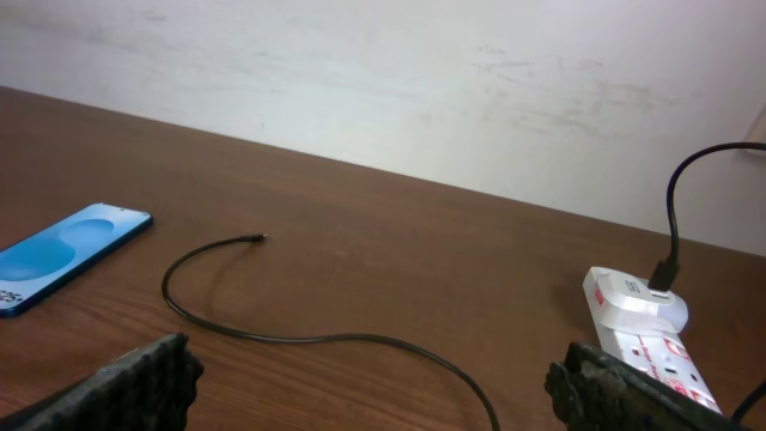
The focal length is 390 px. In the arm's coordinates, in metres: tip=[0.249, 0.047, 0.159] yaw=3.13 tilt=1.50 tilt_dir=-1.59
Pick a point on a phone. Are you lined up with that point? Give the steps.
Phone: at (43, 261)
Spot straight below the gripper: below the image
Offset right in the image ~ -0.279 m
Offset up in the image ~ 0.207 m
Image right, in the arm's axes = (cos(yaw), sin(yaw)) = (cos(3.13), sin(3.13)) = (-1.000, 0.012)
Image up, in the arm's axes = (-sin(yaw), cos(yaw)) = (-0.012, -1.000)
Move = offset right * image right + offset up * image up = -0.279 * (-1.000, 0.012) + 0.207 * (-0.012, -1.000) = (0.277, -0.210) m
Target = tip + move = (0.249, 0.047) + (0.277, -0.210) = (0.526, -0.163) m
Length of the move = sqrt(0.277**2 + (-0.210)**2) = 0.348 m
Lined up (within 0.02 m)? 0.348 >= 0.02, so no
